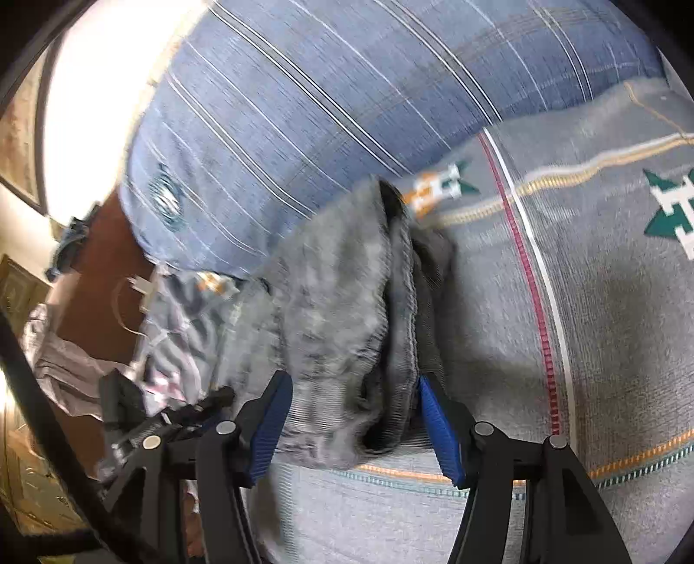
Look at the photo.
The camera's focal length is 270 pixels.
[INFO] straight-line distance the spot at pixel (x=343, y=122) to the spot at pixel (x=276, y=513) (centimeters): 46.5
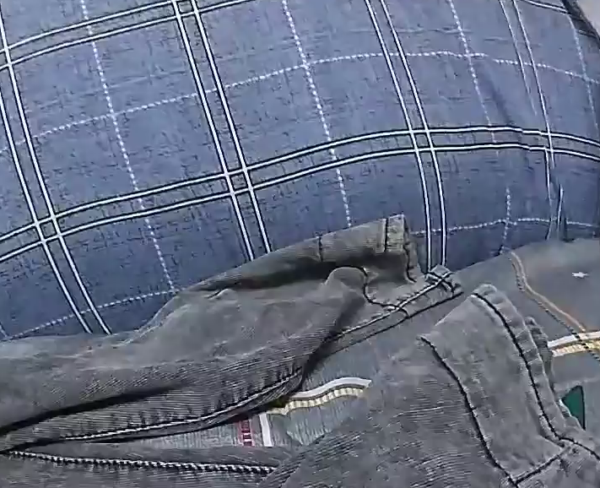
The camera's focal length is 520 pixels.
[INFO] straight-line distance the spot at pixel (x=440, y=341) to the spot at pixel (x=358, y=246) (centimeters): 14.0
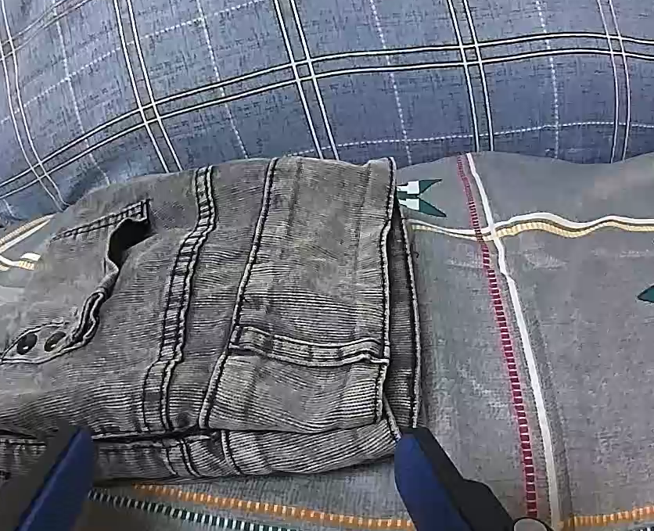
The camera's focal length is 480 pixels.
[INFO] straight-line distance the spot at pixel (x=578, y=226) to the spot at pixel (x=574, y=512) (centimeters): 20.8
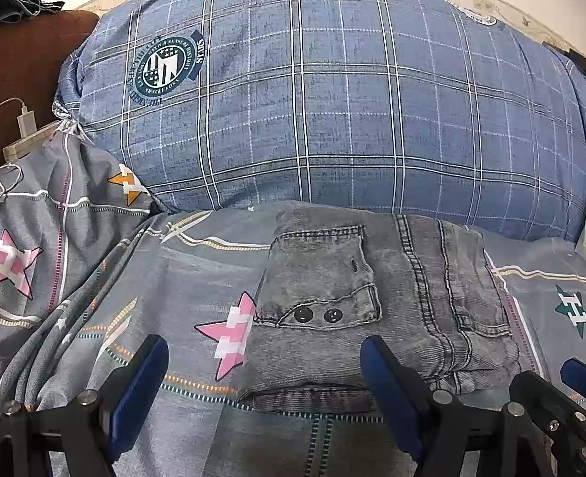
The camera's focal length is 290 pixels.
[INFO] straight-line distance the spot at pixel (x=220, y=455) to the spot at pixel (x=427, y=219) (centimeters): 28.4
